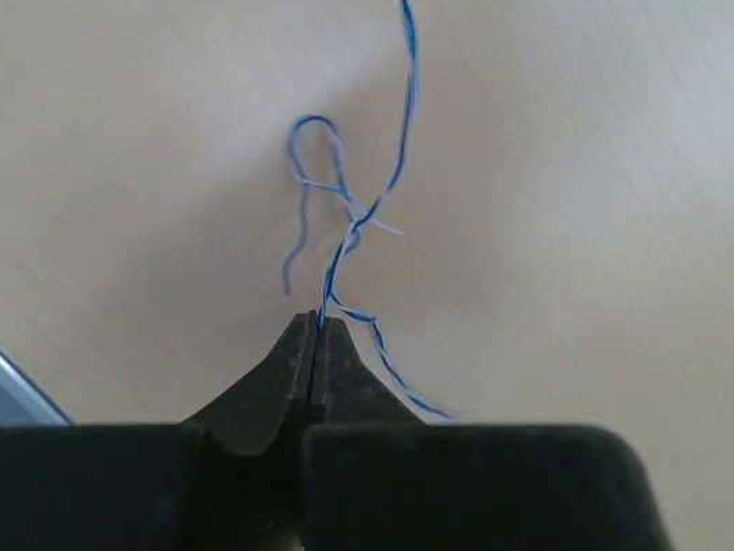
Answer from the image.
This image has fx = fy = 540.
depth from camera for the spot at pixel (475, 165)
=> 0.136 metres.
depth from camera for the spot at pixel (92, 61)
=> 0.135 metres.
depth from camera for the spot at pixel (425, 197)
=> 0.141 metres.
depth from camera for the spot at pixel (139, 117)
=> 0.139 metres.
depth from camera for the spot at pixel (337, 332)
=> 0.127 metres.
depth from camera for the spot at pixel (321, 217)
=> 0.146 metres.
